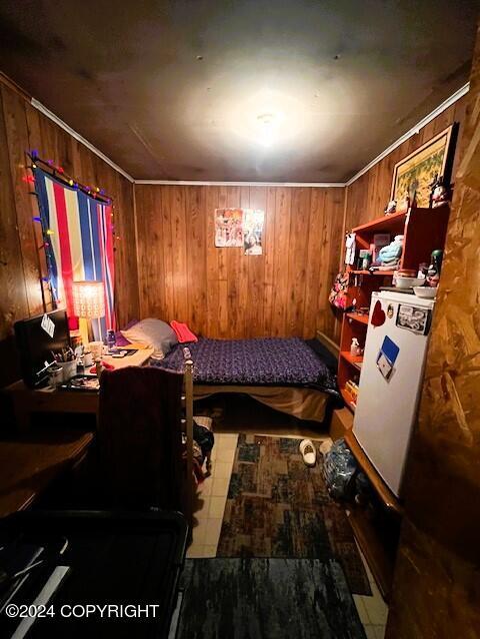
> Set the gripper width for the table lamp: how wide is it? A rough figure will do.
0.2m
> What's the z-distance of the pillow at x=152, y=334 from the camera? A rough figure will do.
2.9m
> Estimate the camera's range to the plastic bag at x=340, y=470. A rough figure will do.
2.0m
